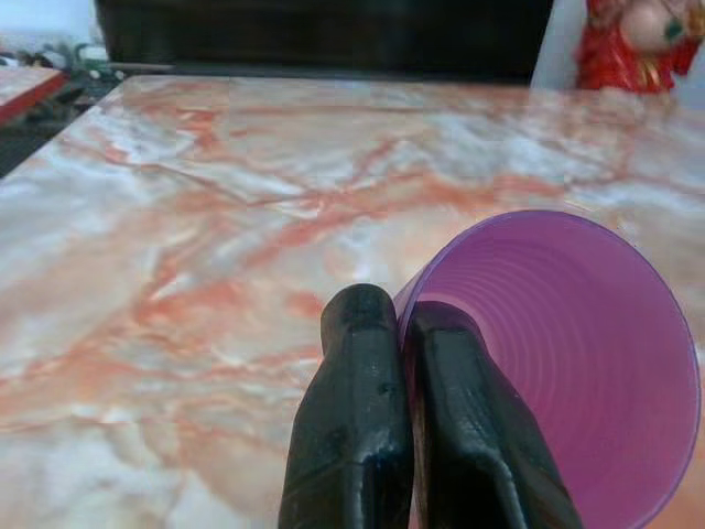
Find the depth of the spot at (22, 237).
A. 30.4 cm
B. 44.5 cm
A. 30.4 cm
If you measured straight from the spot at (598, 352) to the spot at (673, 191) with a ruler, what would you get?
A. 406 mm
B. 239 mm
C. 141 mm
A. 406 mm
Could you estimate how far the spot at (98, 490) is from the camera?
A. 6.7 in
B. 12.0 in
A. 6.7 in
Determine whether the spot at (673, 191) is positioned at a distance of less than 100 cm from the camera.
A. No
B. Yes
B. Yes
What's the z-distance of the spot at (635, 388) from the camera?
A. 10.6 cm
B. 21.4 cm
A. 10.6 cm
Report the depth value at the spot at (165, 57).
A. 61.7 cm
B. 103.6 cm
B. 103.6 cm
